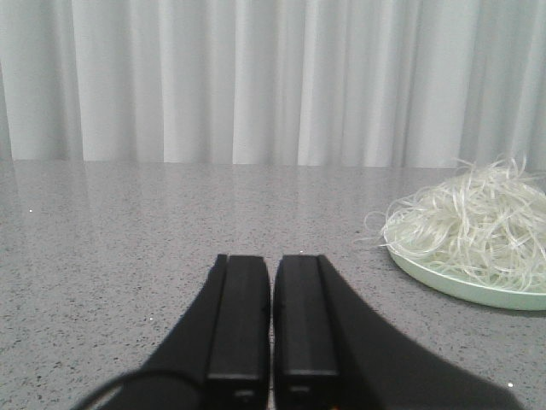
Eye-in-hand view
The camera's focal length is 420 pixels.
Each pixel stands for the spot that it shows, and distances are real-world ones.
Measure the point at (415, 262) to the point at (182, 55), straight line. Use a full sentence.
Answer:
A string stretched from the point at (415, 262) to the point at (182, 55) would measure 57.6cm.
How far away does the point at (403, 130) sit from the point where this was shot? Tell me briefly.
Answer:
The point at (403, 130) sits 82.4cm from the camera.
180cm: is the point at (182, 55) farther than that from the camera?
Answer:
No
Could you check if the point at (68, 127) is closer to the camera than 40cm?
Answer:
No
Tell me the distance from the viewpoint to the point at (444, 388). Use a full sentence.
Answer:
The distance between the lens and the point at (444, 388) is 6.3cm.
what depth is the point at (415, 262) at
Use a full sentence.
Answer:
The distance between the lens and the point at (415, 262) is 36.3cm.
